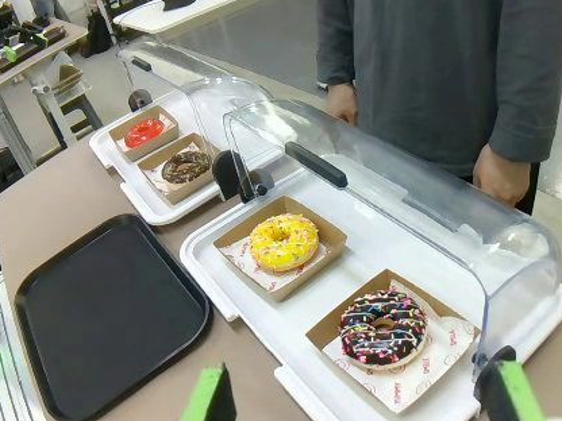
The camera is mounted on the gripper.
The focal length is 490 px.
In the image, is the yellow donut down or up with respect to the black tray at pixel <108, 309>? Up.
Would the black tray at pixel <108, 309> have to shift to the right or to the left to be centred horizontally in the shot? Right.
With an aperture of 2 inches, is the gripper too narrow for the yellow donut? Yes.
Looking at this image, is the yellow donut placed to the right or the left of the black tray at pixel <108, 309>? Right.
